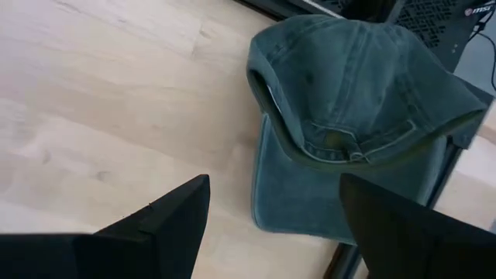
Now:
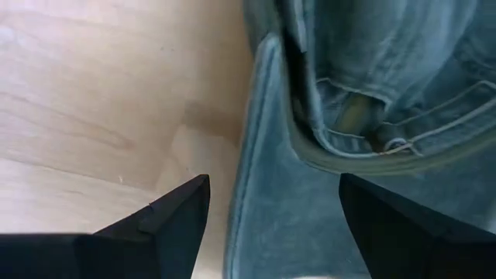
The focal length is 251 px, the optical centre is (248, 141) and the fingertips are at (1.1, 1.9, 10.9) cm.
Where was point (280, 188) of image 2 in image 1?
[281, 175]
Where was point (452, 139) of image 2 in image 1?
[387, 153]
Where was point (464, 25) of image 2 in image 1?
[383, 91]
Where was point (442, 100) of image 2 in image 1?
[389, 129]
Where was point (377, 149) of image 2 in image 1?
[346, 158]
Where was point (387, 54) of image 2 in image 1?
[334, 109]
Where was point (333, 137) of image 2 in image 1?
[317, 151]
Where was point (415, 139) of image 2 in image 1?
[367, 153]
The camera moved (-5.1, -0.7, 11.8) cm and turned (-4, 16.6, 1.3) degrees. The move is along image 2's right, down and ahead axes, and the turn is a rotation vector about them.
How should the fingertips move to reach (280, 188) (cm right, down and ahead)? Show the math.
Same point in image 1: (281, 175)
Lens distortion: small
With the camera's turn undone = (281, 175) rotated by (4, -16.6, -1.3) degrees = (208, 157)
Parallax in x = 208 − 280 = -72 px
Pixels from centre = 208 − 248 = -40 px
Depth = (focal length × move right − pixels from centre × move ahead) / parallax = (251 × (-5.1) − (-40) × 11.8) / (-72) = (-1280.1 − (-472)) / (-72) = -808.1 / (-72) = 11.2 cm
Right of the camera = (x − centre x) × depth / focal length = (280 − 248) × 11.2 / 251 = 1.4 cm
Down from the camera = (y − centre y) × depth / focal length = (188 − 141) × 11.2 / 251 = 2.1 cm
From the fingertips = (right, down, depth) − fingertips = (1.4, 2.1, 11.2) − (1.1, 1.9, 10.9) = (0.3, 0.2, 0.3) cm
If I closed now, would that point be between the fingertips? yes
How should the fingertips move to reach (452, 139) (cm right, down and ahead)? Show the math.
Same point in image 1: (387, 153)
Lens distortion: small
With the camera's turn undone = (387, 153) rotated by (4, -16.6, -1.3) degrees = (303, 133)
Parallax in x = 303 − 452 = -149 px
Pixels from centre = 303 − 248 = 55 px
Depth = (focal length × move right − pixels from centre × move ahead) / parallax = (251 × (-5.1) − 55 × 11.8) / (-149) = (-1280.1 − 649) / (-149) = -1929.1 / (-149) = 12.9 cm
Right of the camera = (x − centre x) × depth / focal length = (452 − 248) × 12.9 / 251 = 10.5 cm
Down from the camera = (y − centre y) × depth / focal length = (139 − 141) × 12.9 / 251 = -0.1 cm
From the fingertips = (right, down, depth) − fingertips = (10.5, -0.1, 12.9) − (1.1, 1.9, 10.9) = (9.4, -2.0, 2.0) cm
If I closed now, would that point be between the fingertips? no
